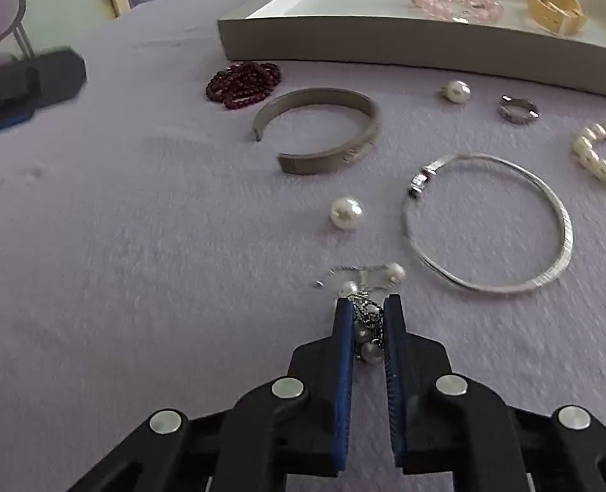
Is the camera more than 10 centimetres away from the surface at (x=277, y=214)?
Yes

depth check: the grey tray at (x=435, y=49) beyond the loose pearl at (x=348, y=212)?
Yes

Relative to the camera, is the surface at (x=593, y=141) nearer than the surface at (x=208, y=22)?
Yes

